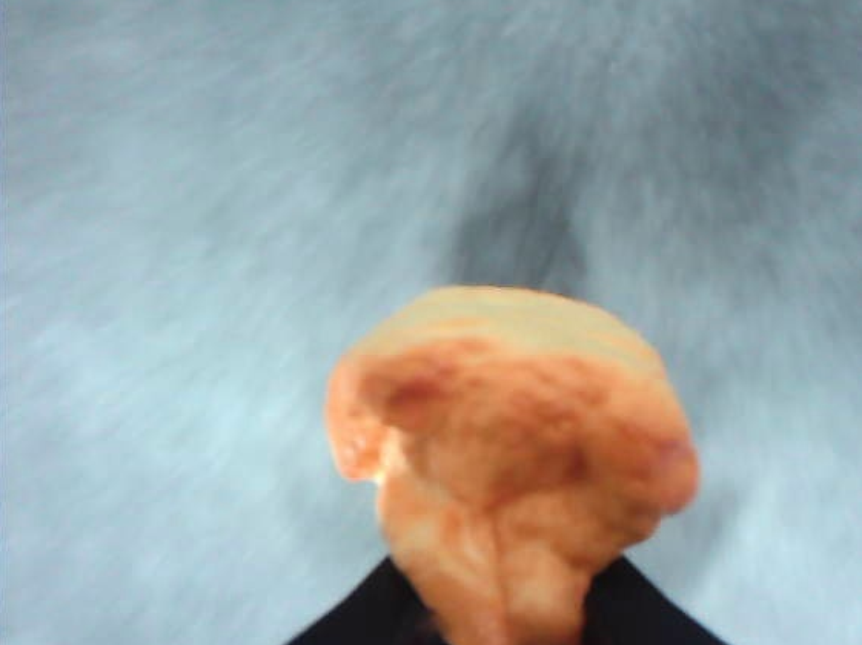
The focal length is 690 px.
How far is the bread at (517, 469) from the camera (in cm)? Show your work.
Actual size: about 4.2 cm
Endpoints: (390, 552), (665, 375)
Size in the image = sqrt((665 - 390)^2 + (552 - 375)^2) = 327 px
Depth = focal length * actual size / size in the image = 690 * 4.2 / 327 = 8.9 cm
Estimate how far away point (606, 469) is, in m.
0.083
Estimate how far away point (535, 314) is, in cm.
9.6
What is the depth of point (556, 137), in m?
0.121
